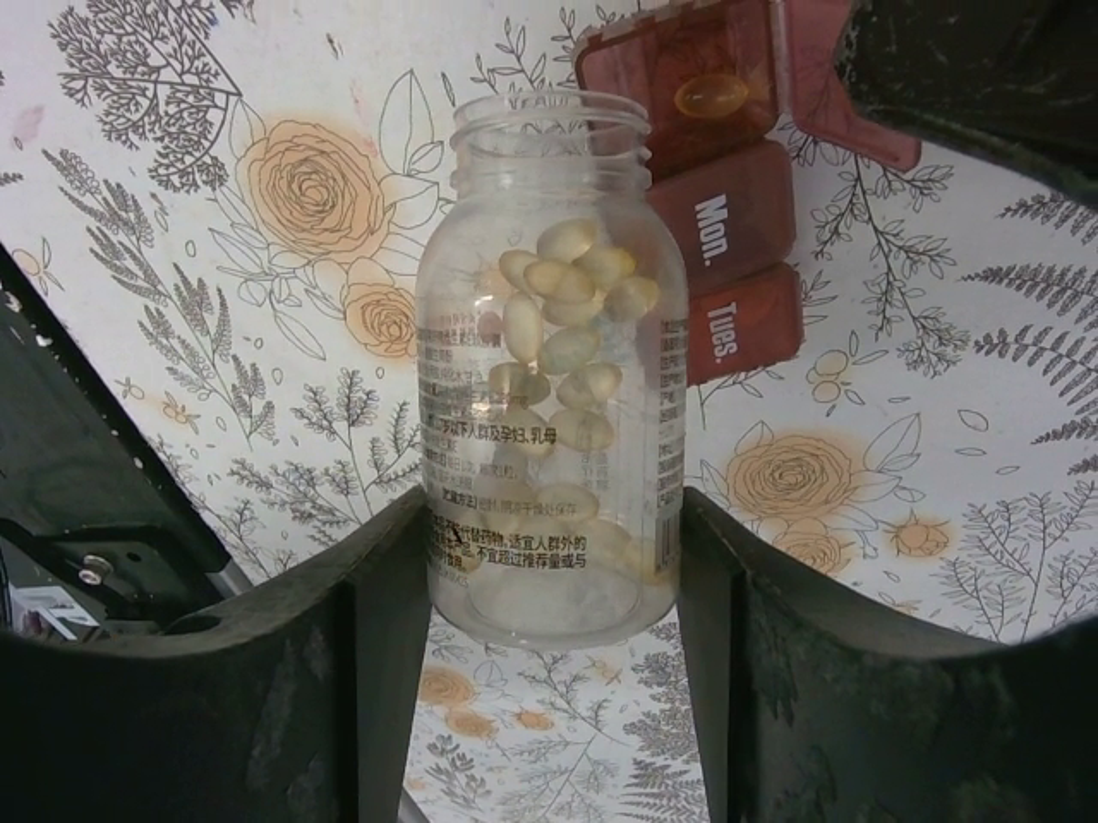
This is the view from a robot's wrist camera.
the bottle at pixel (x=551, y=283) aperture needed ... 0.05 metres
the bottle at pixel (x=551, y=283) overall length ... 0.09 metres
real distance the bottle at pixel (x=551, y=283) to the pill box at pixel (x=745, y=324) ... 0.07 metres
